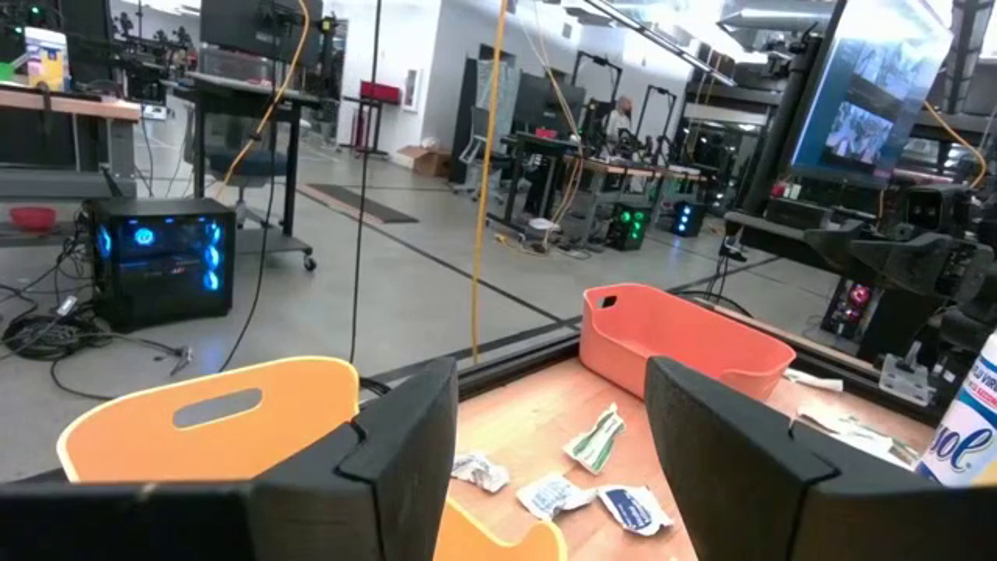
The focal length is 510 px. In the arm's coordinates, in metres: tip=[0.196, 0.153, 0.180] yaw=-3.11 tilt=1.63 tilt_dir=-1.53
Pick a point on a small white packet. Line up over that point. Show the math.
Small white packet: pixel (552, 496)
Spot straight below the gripper: below the image
Gap right in the image ≈ 0.059 m
Gap up in the image ≈ 0.196 m
Image right, in the arm's axes = (cos(yaw), sin(yaw)) = (cos(-3.11), sin(-3.11)) = (-1.000, -0.032)
Image up, in the arm's axes = (-sin(yaw), cos(yaw)) = (0.032, -1.000)
Move = gap right × image right + gap up × image up = 0.059 × (-1.000, -0.032) + 0.196 × (0.032, -1.000) = (-0.053, -0.198) m
New position = tip + move = (0.196, 0.153) + (-0.053, -0.198) = (0.143, -0.045) m
Length of the move = √((-0.053)² + (-0.198)²) = 0.205 m
Lined up already (within 0.02 m)? 0.205 ≥ 0.02, so no
